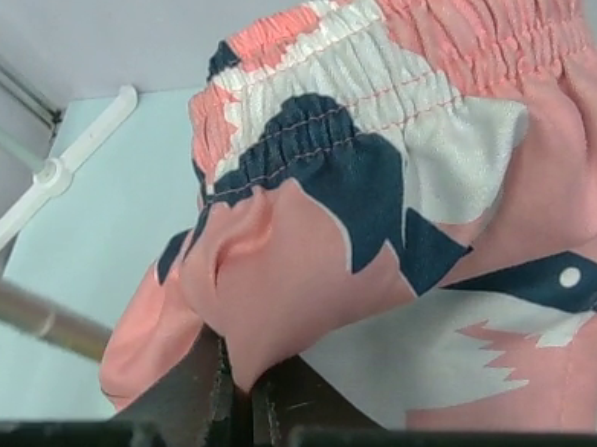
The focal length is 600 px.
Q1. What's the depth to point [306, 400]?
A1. 0.086m

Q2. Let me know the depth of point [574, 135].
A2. 0.119m

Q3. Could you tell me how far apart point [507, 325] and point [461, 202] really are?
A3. 0.038m

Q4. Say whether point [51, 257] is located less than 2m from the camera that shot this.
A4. Yes

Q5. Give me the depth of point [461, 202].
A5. 0.110m

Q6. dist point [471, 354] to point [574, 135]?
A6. 0.050m

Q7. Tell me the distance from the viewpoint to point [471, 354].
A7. 0.134m

